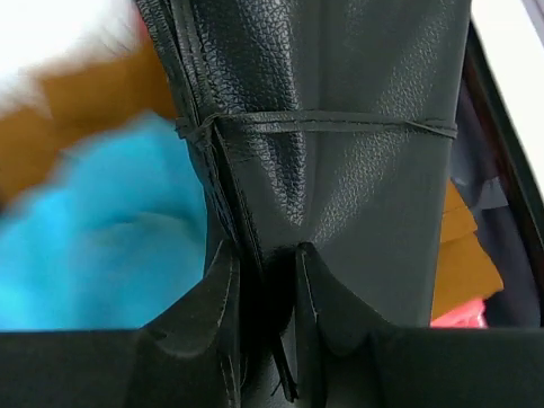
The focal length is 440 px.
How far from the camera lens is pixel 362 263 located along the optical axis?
0.15 m

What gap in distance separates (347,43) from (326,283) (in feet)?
0.28

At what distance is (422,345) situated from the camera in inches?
1.33

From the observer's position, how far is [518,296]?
0.983 feet

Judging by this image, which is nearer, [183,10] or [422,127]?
[183,10]

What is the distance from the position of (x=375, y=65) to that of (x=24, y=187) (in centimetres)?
22.4

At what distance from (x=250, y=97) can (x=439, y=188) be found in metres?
0.09

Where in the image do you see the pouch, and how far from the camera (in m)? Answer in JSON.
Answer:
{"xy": [338, 50], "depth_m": 0.144}

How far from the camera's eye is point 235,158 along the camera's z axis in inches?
5.05

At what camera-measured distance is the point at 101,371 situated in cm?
3.3

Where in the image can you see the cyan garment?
(79, 230)

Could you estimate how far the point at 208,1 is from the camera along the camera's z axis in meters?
0.12

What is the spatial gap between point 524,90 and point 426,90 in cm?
38.4

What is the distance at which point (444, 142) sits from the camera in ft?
0.56

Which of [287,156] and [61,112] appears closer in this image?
[287,156]

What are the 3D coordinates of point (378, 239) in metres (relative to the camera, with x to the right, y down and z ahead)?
(0.038, 0.012, 0.156)

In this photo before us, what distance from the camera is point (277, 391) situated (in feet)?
0.49

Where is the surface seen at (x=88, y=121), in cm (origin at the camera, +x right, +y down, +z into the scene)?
(-10.9, -4.9, 26.2)

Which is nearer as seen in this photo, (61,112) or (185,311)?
(185,311)
